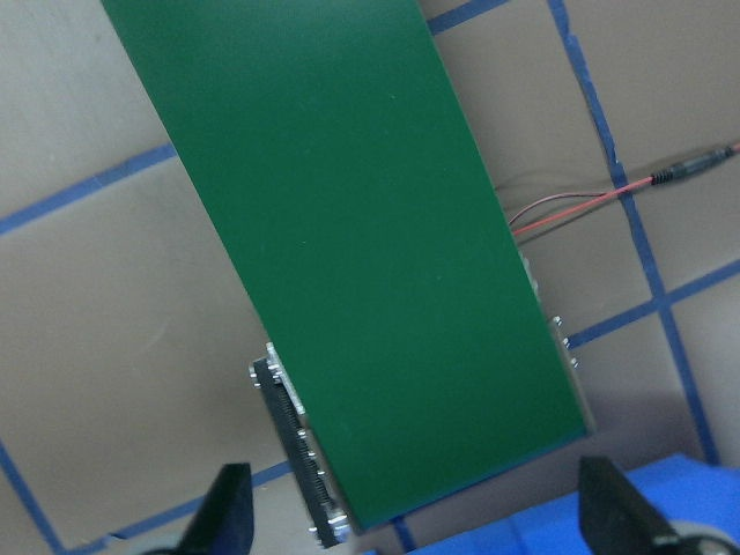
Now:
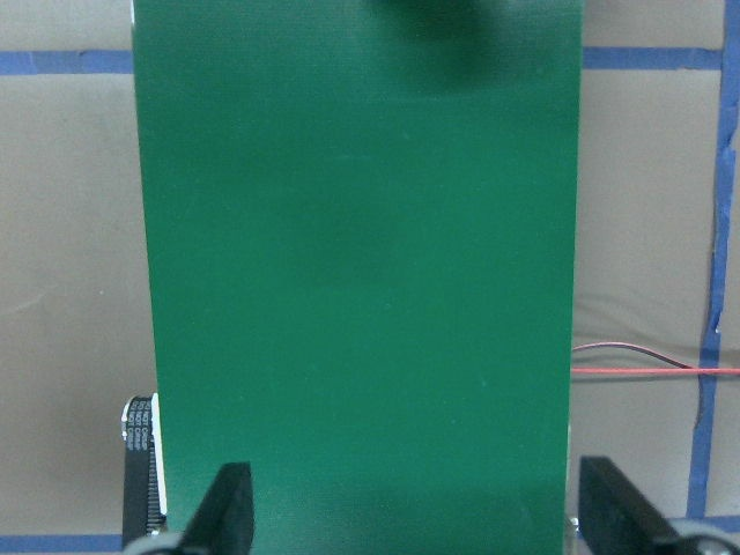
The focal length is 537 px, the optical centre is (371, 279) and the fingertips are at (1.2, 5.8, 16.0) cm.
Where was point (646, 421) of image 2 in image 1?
[597, 242]
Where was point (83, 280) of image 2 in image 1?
[186, 306]
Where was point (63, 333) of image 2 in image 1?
[187, 346]
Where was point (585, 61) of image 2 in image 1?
[447, 23]
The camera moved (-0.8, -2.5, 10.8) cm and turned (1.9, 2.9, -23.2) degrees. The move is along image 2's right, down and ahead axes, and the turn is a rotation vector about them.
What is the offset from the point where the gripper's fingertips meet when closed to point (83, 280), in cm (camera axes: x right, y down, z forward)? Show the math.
Match in image 1: (186, 306)
Lens distortion: small
Corrected for the turn = (186, 306) rotated by (-1.9, -2.9, 23.2) degrees = (157, 242)
Shift in x = 157 - 83 = 74 px
Pixels from centre = 157 - 371 = -214 px
Depth = (focal length × move right - pixels from centre × move ahead) / shift = (537 × (-0.8) - (-214) × 10.8) / 74 = (-429.6 - (-2311.2)) / 74 = 1881.6 / 74 = 25.4 cm
Right of the camera = (x - centre x) × depth / focal length = (83 - 371) × 25.4 / 537 = -13.6 cm
Down from the camera = (y - centre y) × depth / focal length = (280 - 279) × 25.4 / 537 = 0.0 cm
From the fingertips = (right, down, depth) - fingertips = (-13.6, 0.0, 25.4) - (1.2, 5.8, 16.0) = (-14.8, -5.8, 9.4) cm
Between the fingers? no
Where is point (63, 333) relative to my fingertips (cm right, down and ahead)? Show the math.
Match in image 1: (187, 346)
Lens distortion: small
Corrected for the turn = (187, 346) rotated by (-1.9, -2.9, 23.2) degrees = (141, 280)
Shift in x = 141 - 63 = 78 px
Pixels from centre = 141 - 371 = -230 px
Depth = (focal length × move right - pixels from centre × move ahead) / shift = (537 × (-0.8) - (-230) × 10.8) / 78 = (-429.6 - (-2484)) / 78 = 2054.4 / 78 = 26.3 cm
Right of the camera = (x - centre x) × depth / focal length = (63 - 371) × 26.3 / 537 = -15.1 cm
Down from the camera = (y - centre y) × depth / focal length = (333 - 279) × 26.3 / 537 = 2.6 cm
From the fingertips = (right, down, depth) - fingertips = (-15.1, 2.6, 26.3) - (1.2, 5.8, 16.0) = (-16.3, -3.2, 10.3) cm
Between the fingers? no
